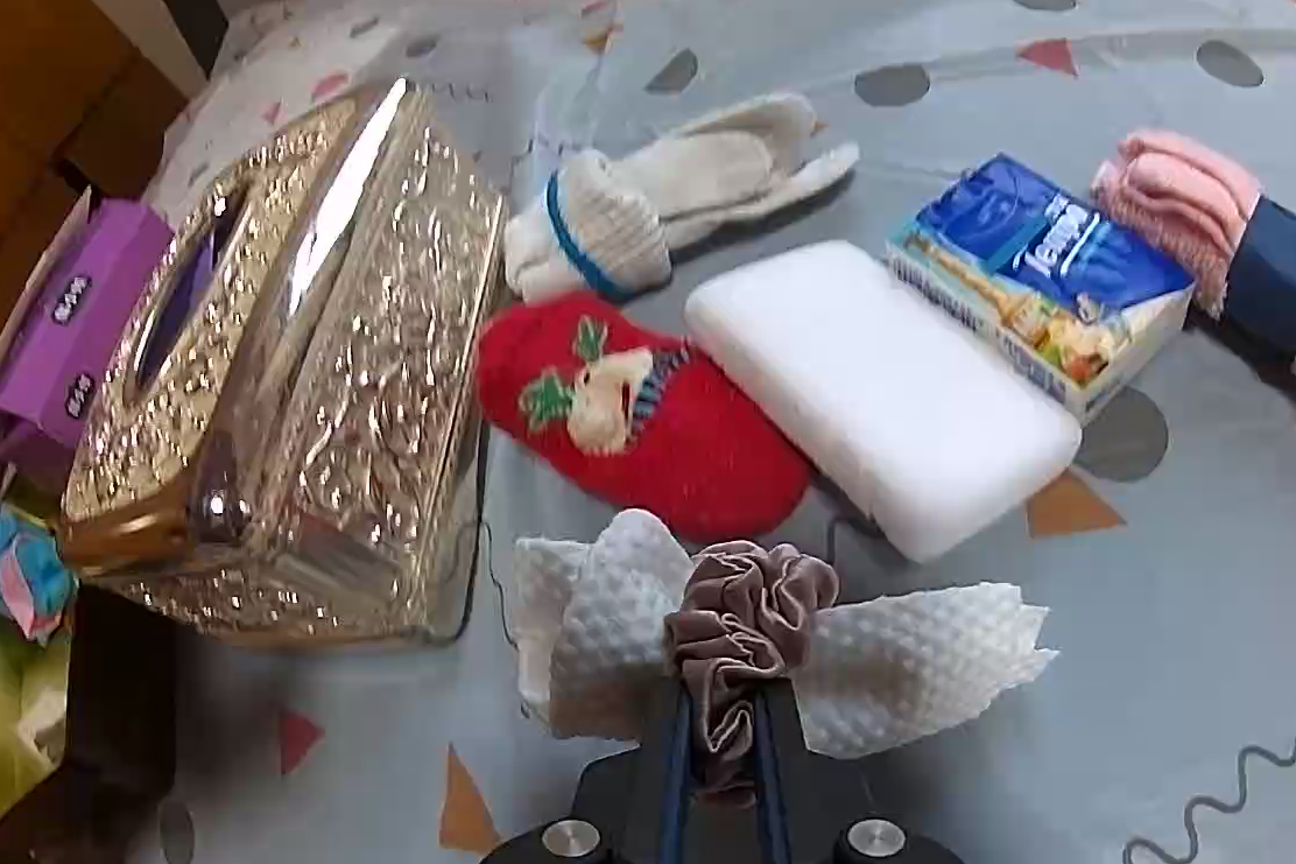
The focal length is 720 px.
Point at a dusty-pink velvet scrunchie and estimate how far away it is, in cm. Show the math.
Location: (745, 632)
Endpoints: (665, 621), (776, 680)
Size in the image = sqrt((776 - 665)^2 + (680 - 621)^2) = 126 px
True size: about 2.2 cm
Depth = focal length * true size / size in the image = 720 * 2.2 / 126 = 12.6 cm
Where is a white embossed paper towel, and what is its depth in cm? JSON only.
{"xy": [888, 655], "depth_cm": 12.5}
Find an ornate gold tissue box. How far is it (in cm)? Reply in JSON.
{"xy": [294, 381], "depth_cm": 14.8}
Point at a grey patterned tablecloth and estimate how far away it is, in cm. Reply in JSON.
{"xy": [1261, 626], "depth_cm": 13.6}
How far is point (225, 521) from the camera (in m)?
0.132
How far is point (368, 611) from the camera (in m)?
0.178
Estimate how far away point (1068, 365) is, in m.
0.154
